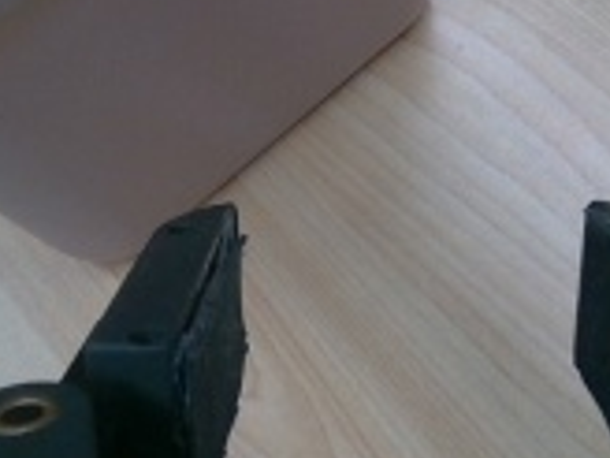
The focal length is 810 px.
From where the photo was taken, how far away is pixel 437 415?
0.743ft

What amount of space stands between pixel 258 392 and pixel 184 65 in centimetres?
9.8

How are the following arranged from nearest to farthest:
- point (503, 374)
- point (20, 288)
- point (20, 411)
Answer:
point (20, 411) → point (503, 374) → point (20, 288)

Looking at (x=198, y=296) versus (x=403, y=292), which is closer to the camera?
(x=198, y=296)

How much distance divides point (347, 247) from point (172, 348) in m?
0.173

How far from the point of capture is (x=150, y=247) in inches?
3.71

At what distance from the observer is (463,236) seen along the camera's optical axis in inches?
9.47

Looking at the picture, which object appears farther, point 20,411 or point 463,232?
point 463,232

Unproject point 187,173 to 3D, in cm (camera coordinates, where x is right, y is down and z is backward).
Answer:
(-3.2, -1.6, -22.9)

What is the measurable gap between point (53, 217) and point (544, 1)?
0.551 feet

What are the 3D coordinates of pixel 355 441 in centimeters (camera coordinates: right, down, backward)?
(1.4, 5.9, -22.8)

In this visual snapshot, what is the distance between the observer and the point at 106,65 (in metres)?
0.169

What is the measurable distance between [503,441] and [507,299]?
0.040 metres

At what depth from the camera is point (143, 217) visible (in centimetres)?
23.2

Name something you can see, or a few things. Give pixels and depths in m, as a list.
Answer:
- pink box [117, 1]: 0.156 m

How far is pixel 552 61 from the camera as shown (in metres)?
0.254

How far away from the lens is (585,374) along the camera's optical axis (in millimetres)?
105

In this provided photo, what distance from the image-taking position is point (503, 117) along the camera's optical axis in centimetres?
25.0
